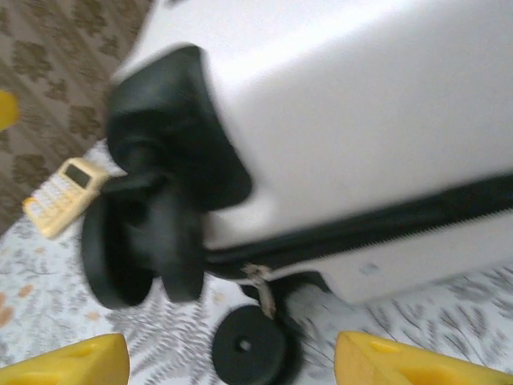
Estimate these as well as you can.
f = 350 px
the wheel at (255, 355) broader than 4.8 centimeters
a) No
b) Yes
b)
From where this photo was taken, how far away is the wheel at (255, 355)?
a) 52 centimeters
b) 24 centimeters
b)
